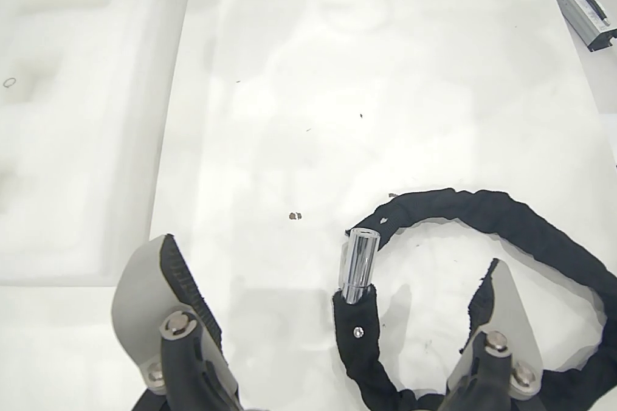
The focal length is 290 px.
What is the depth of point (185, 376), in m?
0.072
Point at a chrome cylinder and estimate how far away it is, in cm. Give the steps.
Pixel: (358, 263)
Edge pixels: (350, 303), (366, 228)
Apparent size = √((366 − 350)² + (303 − 228)²) = 77 px
Real size ≈ 4.8 cm
Distance from the camera = focal length × real size ÷ apparent size = 290 × 4.8 ÷ 77 = 18.1 cm
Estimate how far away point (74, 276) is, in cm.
16.1
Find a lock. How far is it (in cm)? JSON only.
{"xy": [573, 265], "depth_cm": 20.4}
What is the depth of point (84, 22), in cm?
21.7
